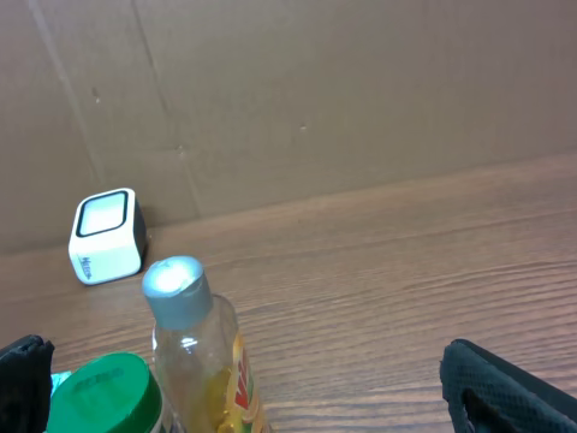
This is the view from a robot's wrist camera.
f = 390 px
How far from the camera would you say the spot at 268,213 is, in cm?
The spot at 268,213 sits about 61.3 cm away.
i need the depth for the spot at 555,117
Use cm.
Looks like 58.9 cm.
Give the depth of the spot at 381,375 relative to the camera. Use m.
0.310 m, roughly.
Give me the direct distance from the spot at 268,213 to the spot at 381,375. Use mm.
I'd say 345 mm.
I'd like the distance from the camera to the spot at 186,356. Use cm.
I'd say 18.8 cm.
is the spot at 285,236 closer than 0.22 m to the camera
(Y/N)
N
